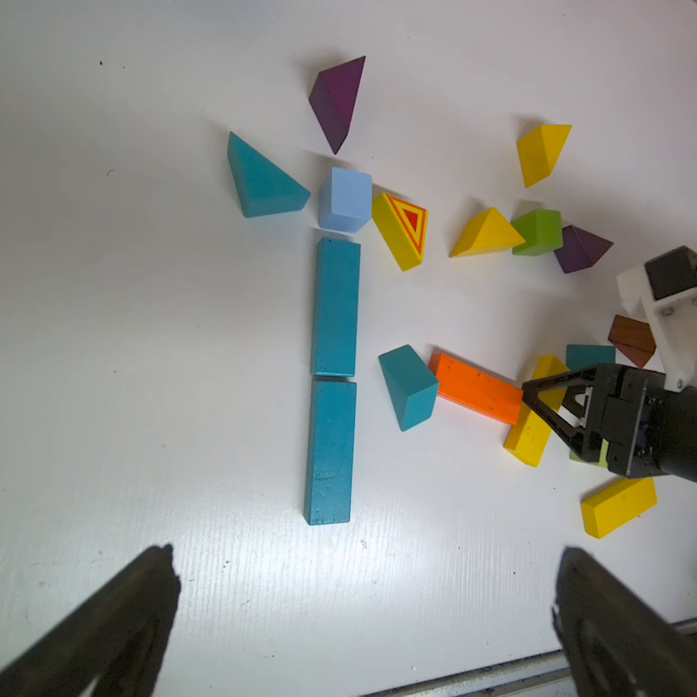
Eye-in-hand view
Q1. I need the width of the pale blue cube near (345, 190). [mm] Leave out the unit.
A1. 35

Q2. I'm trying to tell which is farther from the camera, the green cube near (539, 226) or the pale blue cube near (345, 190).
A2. green cube

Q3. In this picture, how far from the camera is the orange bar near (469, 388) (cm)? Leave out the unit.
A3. 31.3

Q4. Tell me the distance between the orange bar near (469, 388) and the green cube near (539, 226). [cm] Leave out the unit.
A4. 14.2

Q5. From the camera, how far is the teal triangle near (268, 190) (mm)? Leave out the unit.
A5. 241

